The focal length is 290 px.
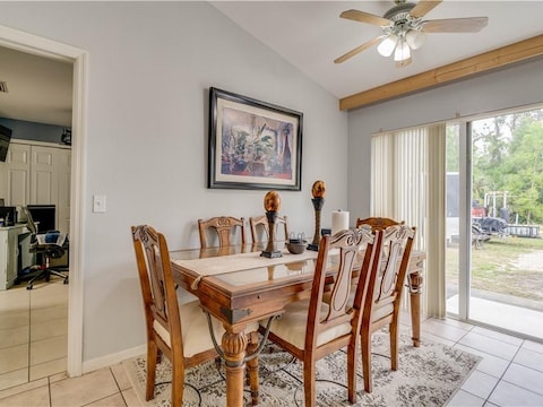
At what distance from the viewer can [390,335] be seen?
80.8 inches

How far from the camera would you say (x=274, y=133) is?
3006 mm

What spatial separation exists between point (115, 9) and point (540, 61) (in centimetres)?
337

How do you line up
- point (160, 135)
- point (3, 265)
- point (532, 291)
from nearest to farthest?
point (160, 135) < point (532, 291) < point (3, 265)

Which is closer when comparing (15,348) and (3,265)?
(15,348)

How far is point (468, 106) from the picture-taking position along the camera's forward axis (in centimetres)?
290

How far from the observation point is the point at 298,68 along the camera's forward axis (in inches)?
128

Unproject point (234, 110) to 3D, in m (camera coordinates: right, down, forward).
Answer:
(-0.35, -0.86, 2.65)

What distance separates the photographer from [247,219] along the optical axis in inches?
110

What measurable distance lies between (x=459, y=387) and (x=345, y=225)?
1219 millimetres

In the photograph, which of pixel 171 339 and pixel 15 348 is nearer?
pixel 171 339

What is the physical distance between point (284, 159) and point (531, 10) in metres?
2.15

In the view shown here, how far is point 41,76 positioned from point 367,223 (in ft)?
12.1

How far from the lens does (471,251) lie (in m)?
3.00

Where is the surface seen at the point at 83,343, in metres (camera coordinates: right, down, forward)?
(-1.27, 0.94, 1.87)

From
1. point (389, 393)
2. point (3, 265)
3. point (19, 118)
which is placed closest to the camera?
point (389, 393)

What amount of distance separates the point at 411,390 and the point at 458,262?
5.41 ft

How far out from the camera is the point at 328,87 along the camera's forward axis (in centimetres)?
355

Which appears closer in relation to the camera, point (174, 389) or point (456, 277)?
point (174, 389)

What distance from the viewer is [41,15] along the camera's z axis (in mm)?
1705

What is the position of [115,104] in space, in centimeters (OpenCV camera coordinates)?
(-111, -71, 199)

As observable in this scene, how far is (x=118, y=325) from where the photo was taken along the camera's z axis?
2040 mm

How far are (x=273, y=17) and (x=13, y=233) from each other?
4.06 meters
